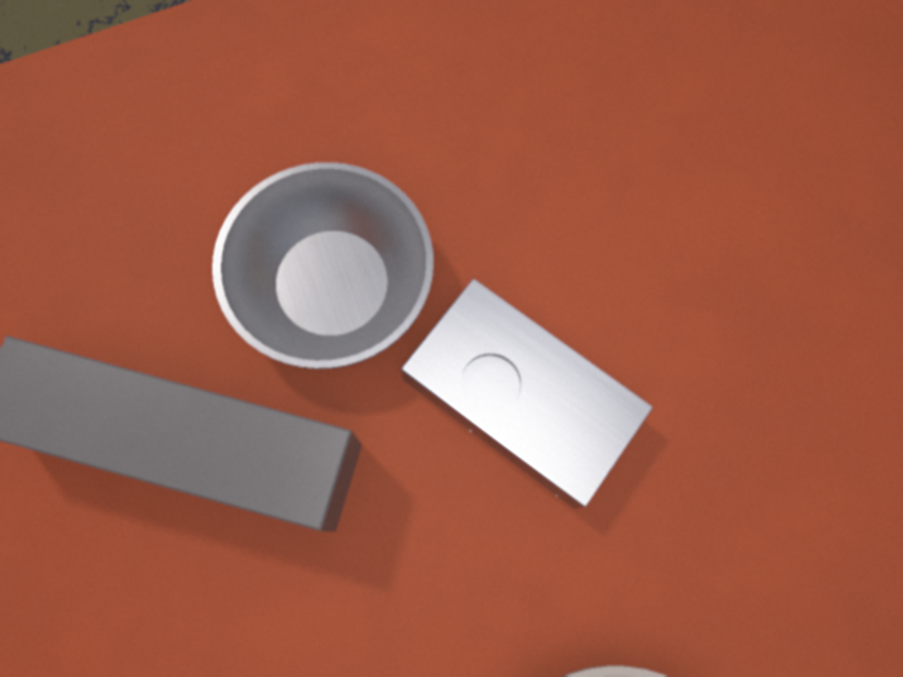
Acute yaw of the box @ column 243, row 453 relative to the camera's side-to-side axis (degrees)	15°
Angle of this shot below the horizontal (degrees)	75°
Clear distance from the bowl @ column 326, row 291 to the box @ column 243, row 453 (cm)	2 centimeters
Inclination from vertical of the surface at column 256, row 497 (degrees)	90°
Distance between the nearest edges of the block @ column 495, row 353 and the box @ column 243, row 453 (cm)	3 centimeters
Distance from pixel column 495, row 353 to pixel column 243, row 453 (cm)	11 centimeters
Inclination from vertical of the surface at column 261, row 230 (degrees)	38°
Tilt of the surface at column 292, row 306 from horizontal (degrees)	1°
